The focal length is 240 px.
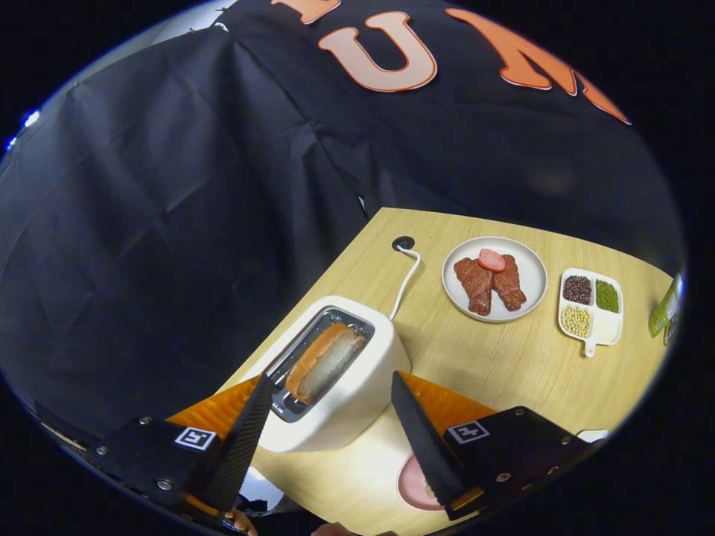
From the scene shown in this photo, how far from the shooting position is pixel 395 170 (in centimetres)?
84.2

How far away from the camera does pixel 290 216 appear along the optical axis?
0.898 meters

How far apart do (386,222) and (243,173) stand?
508 mm

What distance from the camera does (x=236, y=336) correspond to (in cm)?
79.8

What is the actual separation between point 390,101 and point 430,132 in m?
0.159

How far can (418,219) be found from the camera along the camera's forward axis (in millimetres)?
648

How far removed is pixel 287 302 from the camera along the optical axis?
3.092ft

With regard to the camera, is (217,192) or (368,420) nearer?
(368,420)

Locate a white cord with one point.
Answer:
(406, 280)

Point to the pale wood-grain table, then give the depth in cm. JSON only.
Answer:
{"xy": [480, 357], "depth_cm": 32.5}

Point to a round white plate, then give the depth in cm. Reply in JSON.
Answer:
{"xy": [532, 257], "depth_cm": 39.3}

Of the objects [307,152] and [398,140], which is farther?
[307,152]

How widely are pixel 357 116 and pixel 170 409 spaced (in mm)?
1461

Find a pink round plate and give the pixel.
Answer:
(410,485)

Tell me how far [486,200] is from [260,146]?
787mm

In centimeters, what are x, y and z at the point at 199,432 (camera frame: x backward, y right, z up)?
(-5.3, -5.4, -6.7)

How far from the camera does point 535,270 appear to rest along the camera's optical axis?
0.379m

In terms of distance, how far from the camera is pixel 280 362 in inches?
10.00

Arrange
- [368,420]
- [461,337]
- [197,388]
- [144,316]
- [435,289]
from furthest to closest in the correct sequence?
[197,388] → [144,316] → [435,289] → [461,337] → [368,420]

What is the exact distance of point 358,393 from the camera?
0.209 metres

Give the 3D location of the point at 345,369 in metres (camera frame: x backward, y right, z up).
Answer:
(-0.215, -0.009, -0.111)

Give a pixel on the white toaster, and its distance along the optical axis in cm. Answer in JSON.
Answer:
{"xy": [337, 380], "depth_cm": 21.0}
